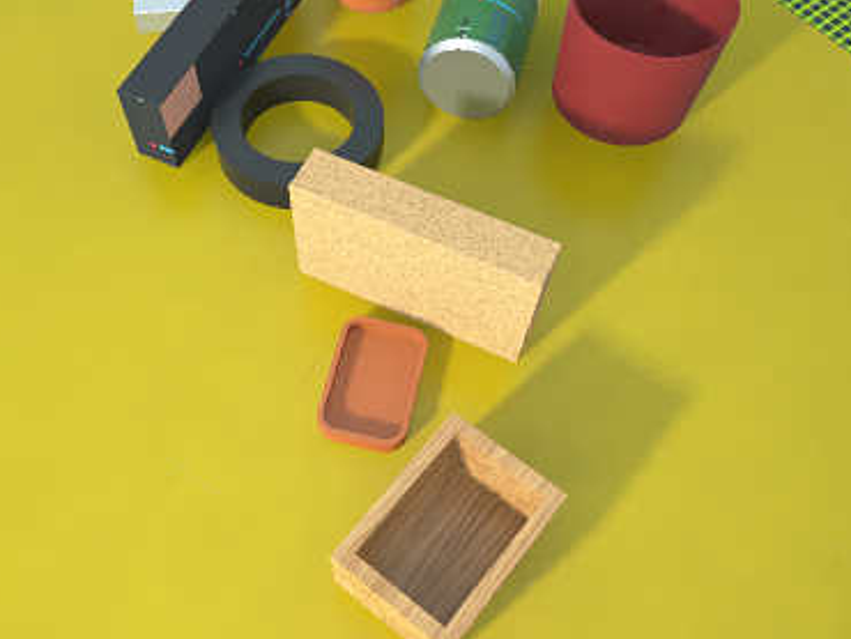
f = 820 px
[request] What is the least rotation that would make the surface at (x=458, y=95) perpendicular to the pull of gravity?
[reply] 90°
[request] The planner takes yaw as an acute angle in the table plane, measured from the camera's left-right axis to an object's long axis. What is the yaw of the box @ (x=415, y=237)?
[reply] 25°
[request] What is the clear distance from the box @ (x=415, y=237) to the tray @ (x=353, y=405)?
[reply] 10 mm
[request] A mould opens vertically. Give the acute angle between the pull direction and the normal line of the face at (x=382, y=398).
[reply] 0°
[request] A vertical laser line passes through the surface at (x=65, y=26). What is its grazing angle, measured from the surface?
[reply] 90°
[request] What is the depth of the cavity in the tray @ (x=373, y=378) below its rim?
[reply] 8 mm
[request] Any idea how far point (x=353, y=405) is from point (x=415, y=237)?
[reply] 105 mm
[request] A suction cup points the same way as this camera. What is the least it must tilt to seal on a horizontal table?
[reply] 31°
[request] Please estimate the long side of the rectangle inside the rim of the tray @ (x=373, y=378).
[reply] 71 mm
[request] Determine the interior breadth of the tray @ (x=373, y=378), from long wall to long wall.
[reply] 45 mm
